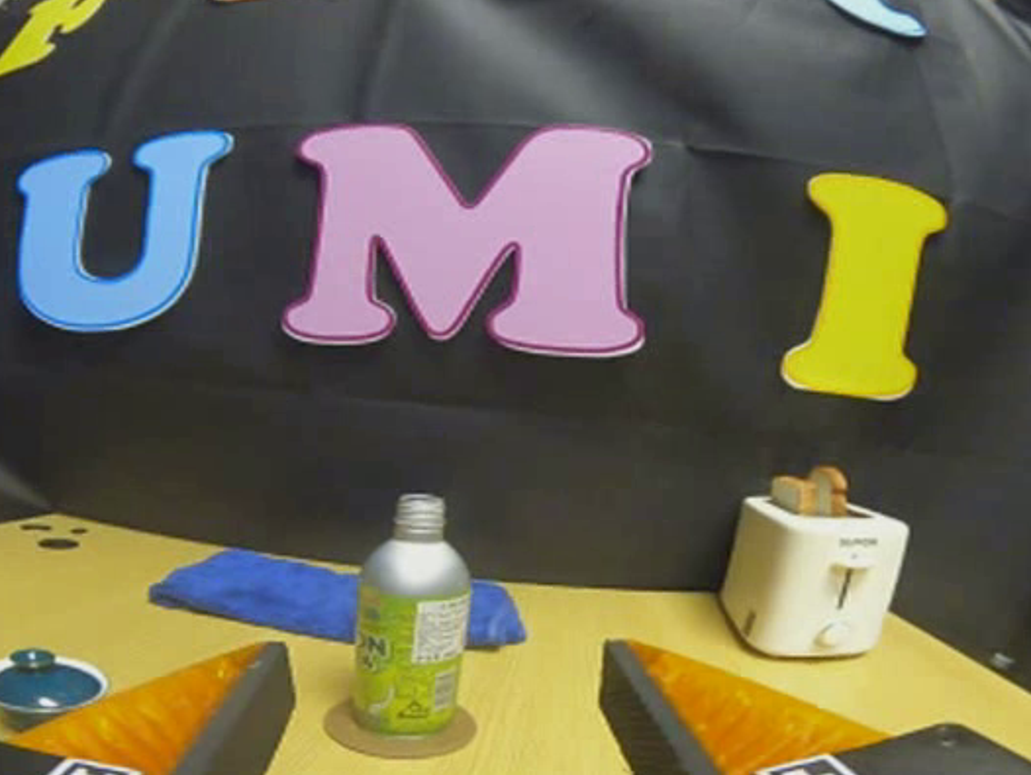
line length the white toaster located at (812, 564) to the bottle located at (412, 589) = 36.7 centimetres.
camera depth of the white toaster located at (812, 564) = 47.9 centimetres.
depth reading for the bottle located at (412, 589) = 34.1 centimetres.
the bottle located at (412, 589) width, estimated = 6.0 centimetres.
